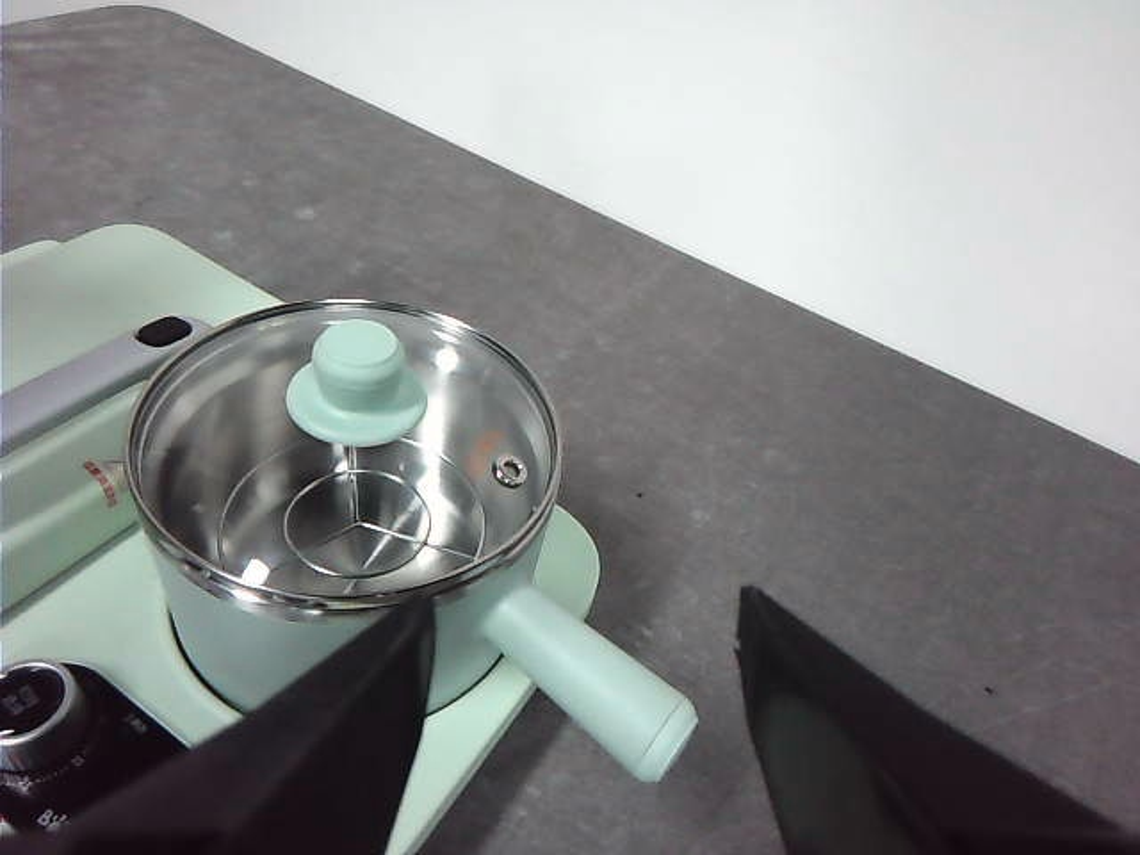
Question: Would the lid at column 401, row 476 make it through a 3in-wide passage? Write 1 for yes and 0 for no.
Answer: 0

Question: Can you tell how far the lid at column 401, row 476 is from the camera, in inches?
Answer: 13.2in.

